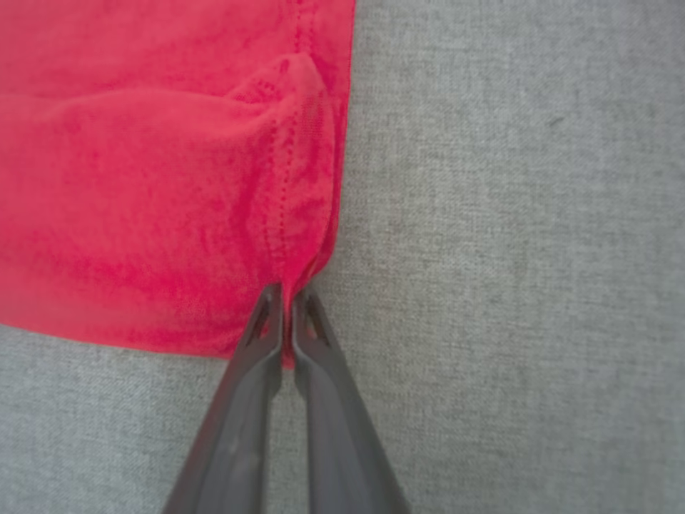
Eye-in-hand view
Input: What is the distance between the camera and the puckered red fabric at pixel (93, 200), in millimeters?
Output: roughly 97 mm
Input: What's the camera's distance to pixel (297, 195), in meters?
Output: roughly 0.098 m
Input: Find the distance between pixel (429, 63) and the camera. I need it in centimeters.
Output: roughly 11.0 cm
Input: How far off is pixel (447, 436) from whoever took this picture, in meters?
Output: roughly 0.092 m
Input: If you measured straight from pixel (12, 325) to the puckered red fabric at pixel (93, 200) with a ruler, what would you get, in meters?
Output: roughly 0.048 m
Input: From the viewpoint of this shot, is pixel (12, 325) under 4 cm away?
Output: no
